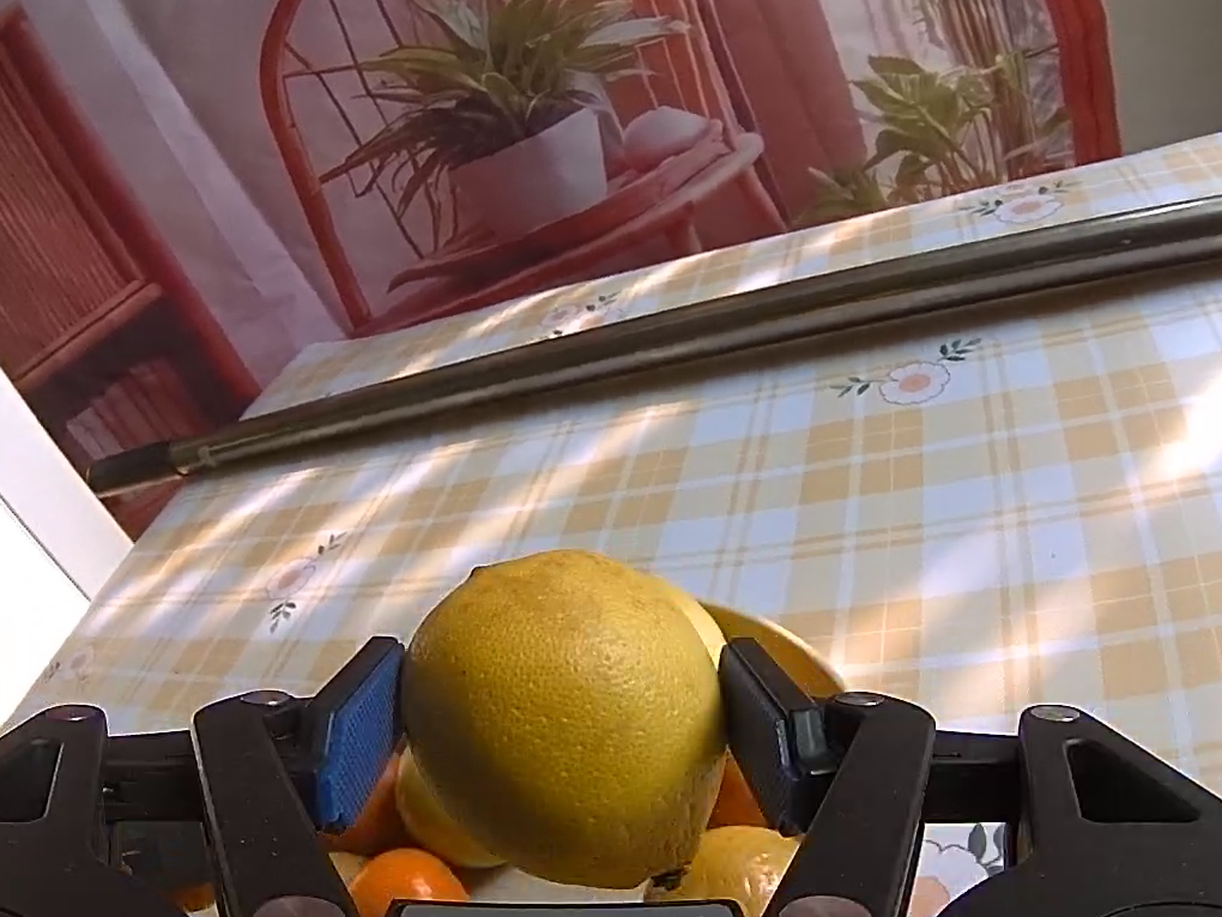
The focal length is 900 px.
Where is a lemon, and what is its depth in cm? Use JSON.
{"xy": [567, 719], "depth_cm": 11.3}
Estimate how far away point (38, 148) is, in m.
0.65
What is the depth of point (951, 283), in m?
0.38
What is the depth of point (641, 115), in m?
0.78
